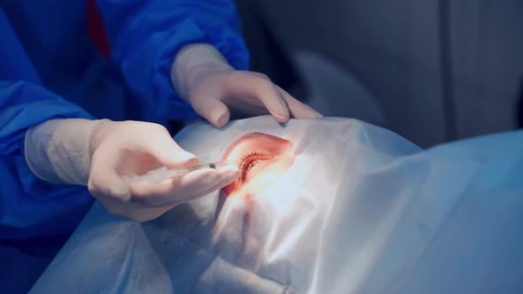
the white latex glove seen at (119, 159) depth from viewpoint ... 678mm.
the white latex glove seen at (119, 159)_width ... 87mm.
